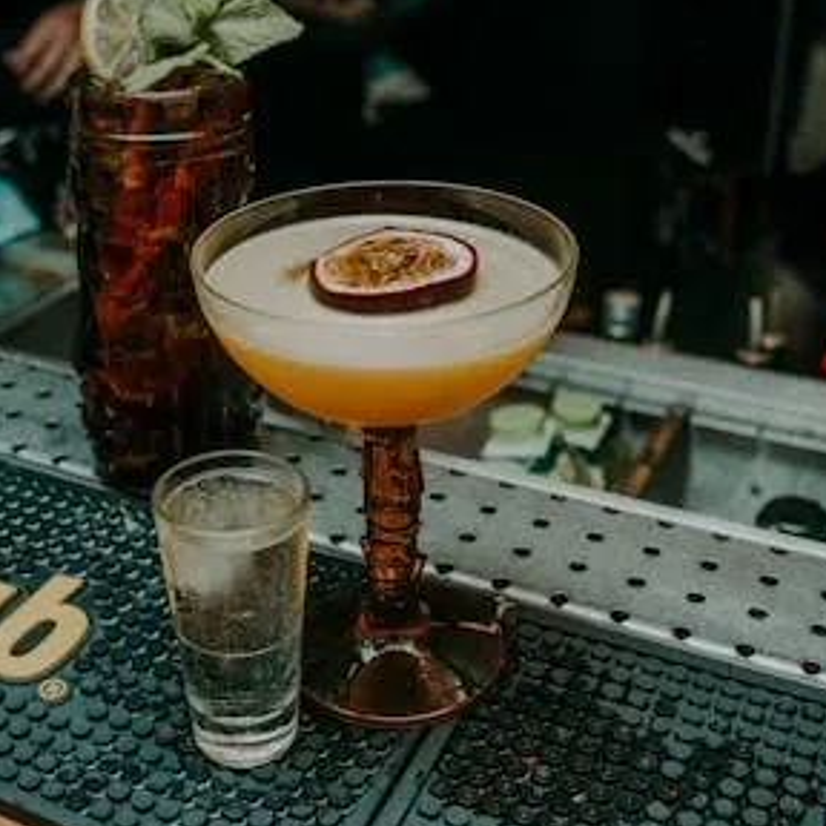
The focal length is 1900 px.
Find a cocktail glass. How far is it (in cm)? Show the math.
Position in the image: (391, 402)
Opposite edges: (374, 184), (408, 724)
Apparent span = √((408 − 374)² + (724 − 184)²) = 541 px
Real span ≈ 15.5 cm
Depth = focal length × real span / apparent span = 1900 × 15.5 / 541 = 54.4 cm
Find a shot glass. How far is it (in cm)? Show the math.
Position in the image: (236, 597)
Opposite edges: (228, 454), (248, 767)
Apparent span = √((248 − 228)² + (767 − 454)²) = 314 px
Real span ≈ 8.5 cm
Depth = focal length × real span / apparent span = 1900 × 8.5 / 314 = 51.4 cm
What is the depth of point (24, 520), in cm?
63.0
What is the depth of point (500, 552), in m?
0.614
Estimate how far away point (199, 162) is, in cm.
60.1
